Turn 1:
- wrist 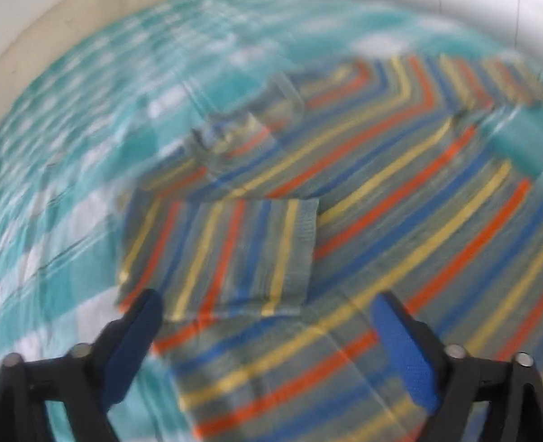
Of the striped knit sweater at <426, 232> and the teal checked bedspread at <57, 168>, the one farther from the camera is the teal checked bedspread.
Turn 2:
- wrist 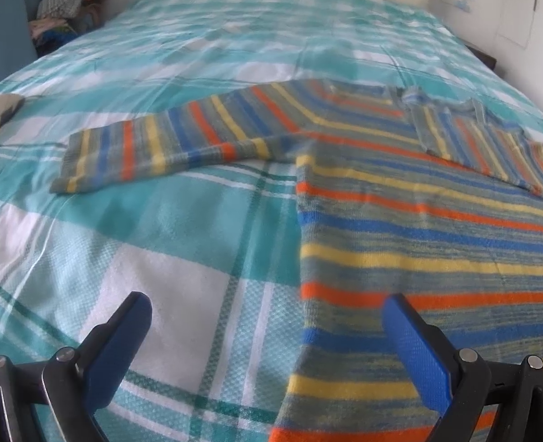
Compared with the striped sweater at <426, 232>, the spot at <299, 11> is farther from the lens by 74cm.
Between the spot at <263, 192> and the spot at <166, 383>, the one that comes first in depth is the spot at <166, 383>.
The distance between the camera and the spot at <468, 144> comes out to 26cm.
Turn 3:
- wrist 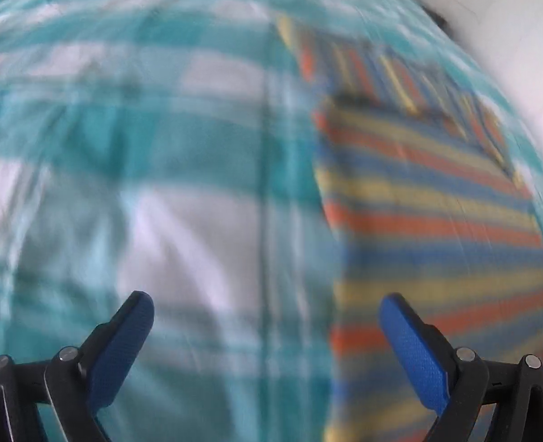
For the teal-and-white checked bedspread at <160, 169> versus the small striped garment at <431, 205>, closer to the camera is the teal-and-white checked bedspread.
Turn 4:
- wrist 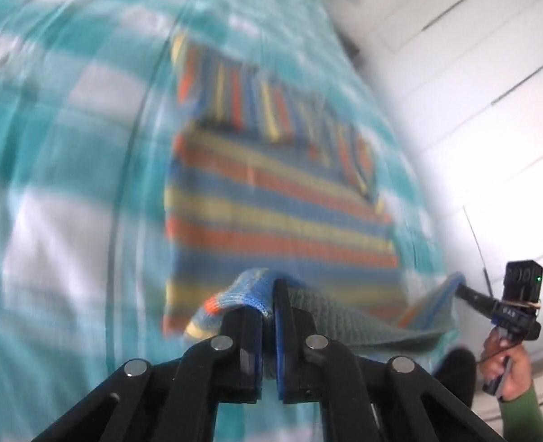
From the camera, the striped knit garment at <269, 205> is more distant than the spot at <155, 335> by 13cm.
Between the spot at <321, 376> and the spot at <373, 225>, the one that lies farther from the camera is the spot at <373, 225>.
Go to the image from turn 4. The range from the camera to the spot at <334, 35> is 107cm.
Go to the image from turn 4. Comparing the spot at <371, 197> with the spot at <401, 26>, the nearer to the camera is the spot at <371, 197>.
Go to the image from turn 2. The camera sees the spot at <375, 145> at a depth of 24cm.
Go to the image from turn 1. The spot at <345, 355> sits 17cm from the camera.
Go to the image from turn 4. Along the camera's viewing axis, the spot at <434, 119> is 131cm out.
